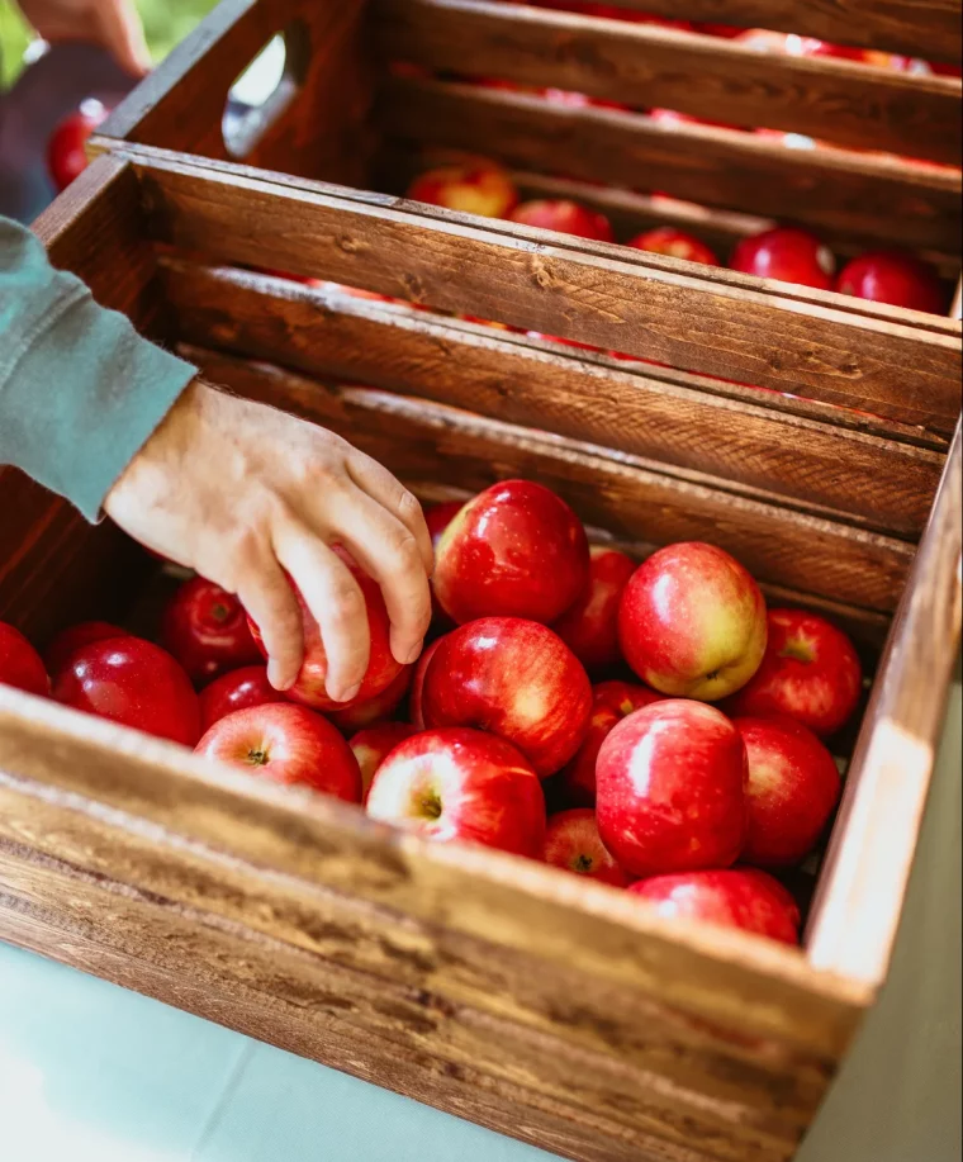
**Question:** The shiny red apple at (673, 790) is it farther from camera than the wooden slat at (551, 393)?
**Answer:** no

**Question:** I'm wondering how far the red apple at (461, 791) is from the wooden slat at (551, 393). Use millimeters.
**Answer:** 222 millimeters

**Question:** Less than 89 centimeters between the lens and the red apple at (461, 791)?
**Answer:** yes

